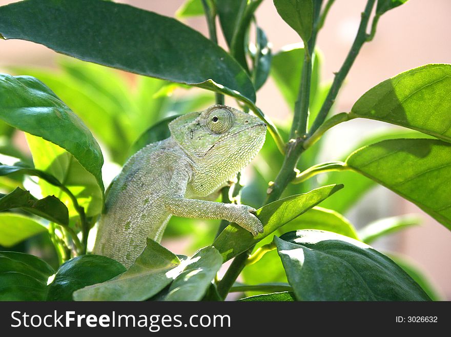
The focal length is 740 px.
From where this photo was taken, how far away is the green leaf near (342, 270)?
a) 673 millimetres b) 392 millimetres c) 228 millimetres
c) 228 millimetres
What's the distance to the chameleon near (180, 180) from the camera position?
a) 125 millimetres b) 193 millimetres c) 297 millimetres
c) 297 millimetres
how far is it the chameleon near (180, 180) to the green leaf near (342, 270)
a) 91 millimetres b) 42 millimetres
a) 91 millimetres
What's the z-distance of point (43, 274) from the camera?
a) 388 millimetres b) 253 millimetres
b) 253 millimetres
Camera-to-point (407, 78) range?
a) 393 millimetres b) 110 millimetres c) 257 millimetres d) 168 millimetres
c) 257 millimetres
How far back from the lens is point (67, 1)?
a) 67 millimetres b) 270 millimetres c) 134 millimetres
b) 270 millimetres
